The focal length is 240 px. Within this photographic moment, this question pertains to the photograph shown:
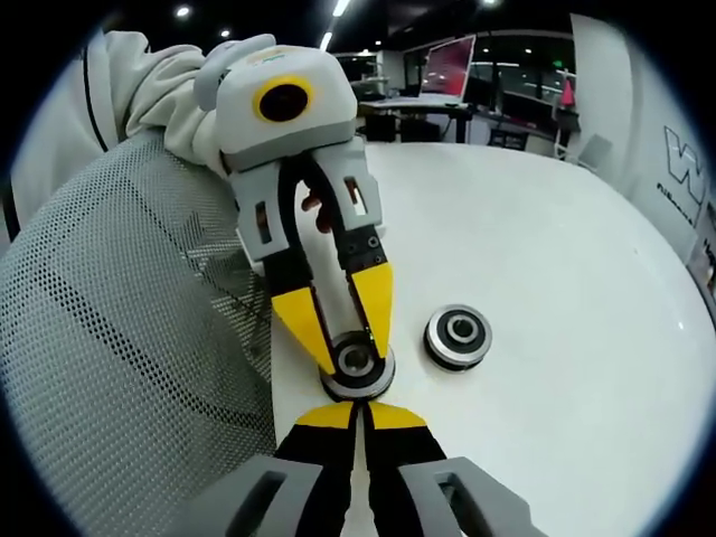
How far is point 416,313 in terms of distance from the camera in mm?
164

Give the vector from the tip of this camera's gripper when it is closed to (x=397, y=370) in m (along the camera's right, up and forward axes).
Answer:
(0.018, 0.009, 0.011)

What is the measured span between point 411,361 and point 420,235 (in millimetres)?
134

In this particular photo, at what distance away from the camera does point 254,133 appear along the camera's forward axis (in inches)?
3.71

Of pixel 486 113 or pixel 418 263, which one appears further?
pixel 486 113

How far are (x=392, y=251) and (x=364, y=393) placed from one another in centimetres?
13.5

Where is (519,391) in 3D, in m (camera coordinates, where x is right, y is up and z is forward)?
(0.101, -0.069, 0.115)

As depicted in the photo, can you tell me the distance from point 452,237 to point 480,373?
0.14 m

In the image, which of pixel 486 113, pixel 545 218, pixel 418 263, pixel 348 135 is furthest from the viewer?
pixel 486 113

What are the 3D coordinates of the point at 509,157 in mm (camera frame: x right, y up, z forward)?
(402, 343, 479)

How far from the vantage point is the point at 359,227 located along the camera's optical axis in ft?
0.41

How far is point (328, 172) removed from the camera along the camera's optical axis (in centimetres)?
12.4

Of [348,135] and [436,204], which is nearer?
[348,135]

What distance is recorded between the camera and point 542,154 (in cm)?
147.2

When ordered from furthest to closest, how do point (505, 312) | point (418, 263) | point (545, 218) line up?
1. point (545, 218)
2. point (418, 263)
3. point (505, 312)

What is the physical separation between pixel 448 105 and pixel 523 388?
63.9cm

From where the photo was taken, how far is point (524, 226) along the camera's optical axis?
0.24m

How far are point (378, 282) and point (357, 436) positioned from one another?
0.09 m

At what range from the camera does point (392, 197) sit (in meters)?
0.29

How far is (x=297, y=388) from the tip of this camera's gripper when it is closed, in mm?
44

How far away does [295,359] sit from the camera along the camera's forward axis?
0.14 meters

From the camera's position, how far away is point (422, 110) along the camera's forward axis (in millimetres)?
508

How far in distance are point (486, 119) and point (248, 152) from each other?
2161mm

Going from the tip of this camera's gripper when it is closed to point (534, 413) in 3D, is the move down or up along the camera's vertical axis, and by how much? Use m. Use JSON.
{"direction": "down", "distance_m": 0.020}

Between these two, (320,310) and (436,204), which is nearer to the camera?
(320,310)

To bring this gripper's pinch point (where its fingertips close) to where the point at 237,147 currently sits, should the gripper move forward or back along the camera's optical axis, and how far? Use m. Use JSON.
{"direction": "back", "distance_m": 0.029}

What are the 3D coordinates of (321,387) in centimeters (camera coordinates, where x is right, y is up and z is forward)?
(-2.4, -6.3, 13.2)
